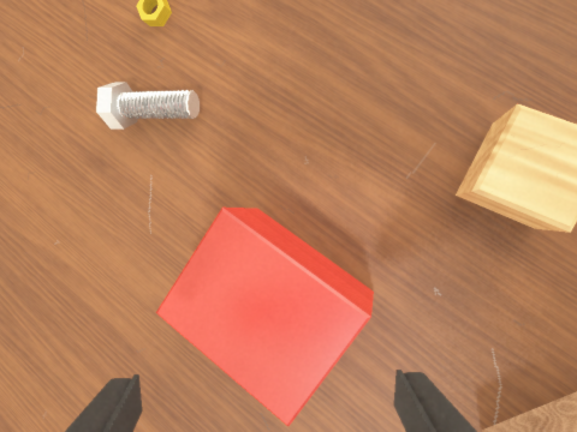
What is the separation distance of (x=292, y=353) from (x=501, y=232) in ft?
0.29

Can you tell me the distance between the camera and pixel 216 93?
0.556ft

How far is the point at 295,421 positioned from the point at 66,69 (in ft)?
0.67

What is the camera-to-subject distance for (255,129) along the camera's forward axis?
16.5 cm

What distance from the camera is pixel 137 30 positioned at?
0.18 meters

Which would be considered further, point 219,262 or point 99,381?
point 99,381

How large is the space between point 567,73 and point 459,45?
0.04 m

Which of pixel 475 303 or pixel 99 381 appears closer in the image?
pixel 475 303

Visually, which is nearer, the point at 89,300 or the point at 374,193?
the point at 374,193

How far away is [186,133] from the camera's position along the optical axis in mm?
173

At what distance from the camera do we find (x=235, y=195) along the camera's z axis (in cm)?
16.8

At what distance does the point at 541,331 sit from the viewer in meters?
0.14

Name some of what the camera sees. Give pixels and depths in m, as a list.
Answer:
- nut (158, 16): 0.169 m
- block (267, 309): 0.123 m
- bolt (143, 105): 0.162 m
- cube (537, 168): 0.114 m

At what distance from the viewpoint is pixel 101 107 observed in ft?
0.53

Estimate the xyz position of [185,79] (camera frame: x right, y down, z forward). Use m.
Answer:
(-0.048, -0.064, 0.173)

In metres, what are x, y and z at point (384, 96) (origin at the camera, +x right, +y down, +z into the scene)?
(0.038, -0.048, 0.152)

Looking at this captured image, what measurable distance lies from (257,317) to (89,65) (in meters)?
0.15

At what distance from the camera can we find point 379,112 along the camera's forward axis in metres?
0.15
